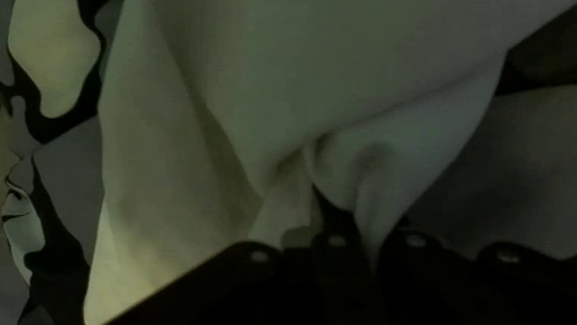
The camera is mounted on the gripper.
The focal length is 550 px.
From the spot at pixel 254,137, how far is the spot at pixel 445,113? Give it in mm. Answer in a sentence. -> It's about 50mm.
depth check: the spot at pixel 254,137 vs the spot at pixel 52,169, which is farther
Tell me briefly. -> The spot at pixel 52,169.
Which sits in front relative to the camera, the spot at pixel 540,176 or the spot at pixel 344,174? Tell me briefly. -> The spot at pixel 344,174, I think.
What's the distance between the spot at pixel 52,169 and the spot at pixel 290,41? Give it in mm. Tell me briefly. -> Somewhere around 195mm.
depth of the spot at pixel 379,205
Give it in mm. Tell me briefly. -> 143mm from the camera.
